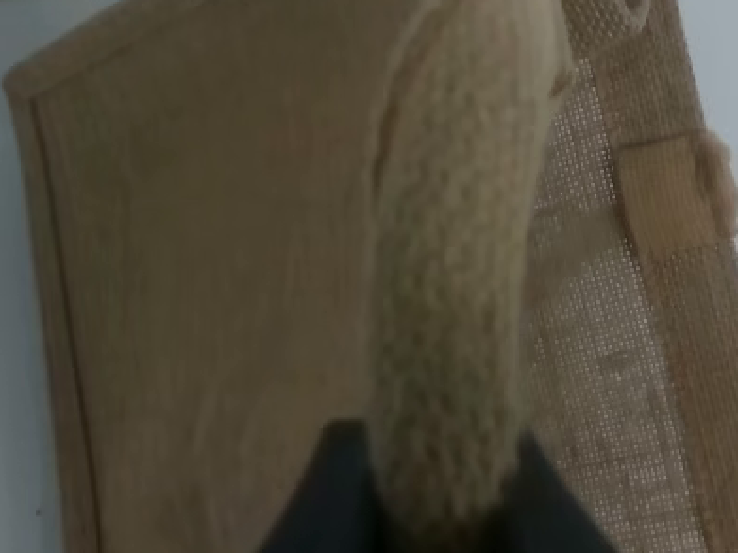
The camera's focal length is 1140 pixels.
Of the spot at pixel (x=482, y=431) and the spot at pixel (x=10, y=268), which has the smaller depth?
The spot at pixel (x=482, y=431).
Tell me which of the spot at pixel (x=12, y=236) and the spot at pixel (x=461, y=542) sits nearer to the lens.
The spot at pixel (x=461, y=542).
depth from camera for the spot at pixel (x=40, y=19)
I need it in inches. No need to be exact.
Around 19 inches.
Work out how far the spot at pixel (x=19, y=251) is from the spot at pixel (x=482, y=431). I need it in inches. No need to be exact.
Around 16 inches.
